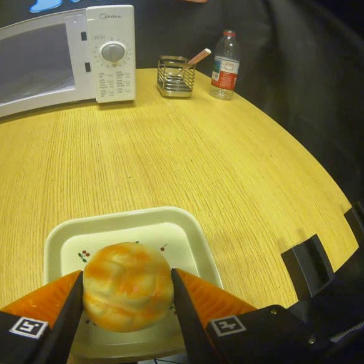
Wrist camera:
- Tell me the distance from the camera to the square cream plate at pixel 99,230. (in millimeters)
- The camera is 185 millimetres from the square cream plate at pixel 99,230.
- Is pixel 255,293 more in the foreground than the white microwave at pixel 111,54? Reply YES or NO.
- YES
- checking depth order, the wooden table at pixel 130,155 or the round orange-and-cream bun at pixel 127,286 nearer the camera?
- The closer one is the round orange-and-cream bun.
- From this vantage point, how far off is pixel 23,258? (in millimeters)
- It's about 146 millimetres away.
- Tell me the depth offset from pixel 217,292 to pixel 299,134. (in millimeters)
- 481 millimetres.
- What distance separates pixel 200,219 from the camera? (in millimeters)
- It's roughly 221 millimetres from the lens.
